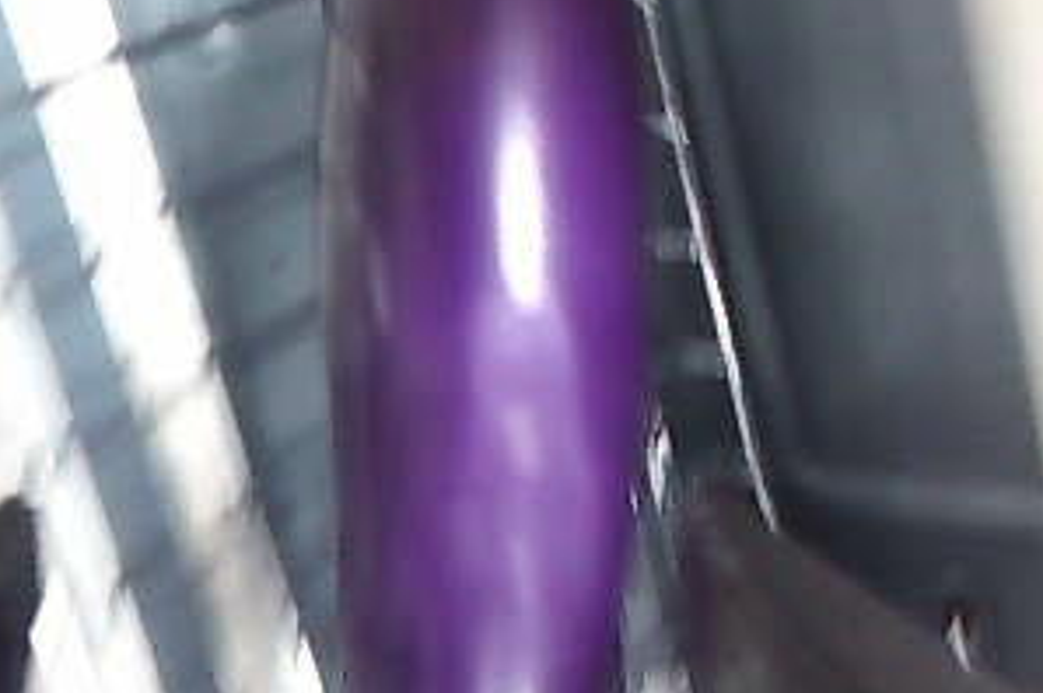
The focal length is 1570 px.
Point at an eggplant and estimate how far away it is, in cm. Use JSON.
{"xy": [484, 96], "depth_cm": 18.7}
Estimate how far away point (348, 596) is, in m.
0.220
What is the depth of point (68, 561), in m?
0.279
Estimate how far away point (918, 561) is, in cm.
35.6
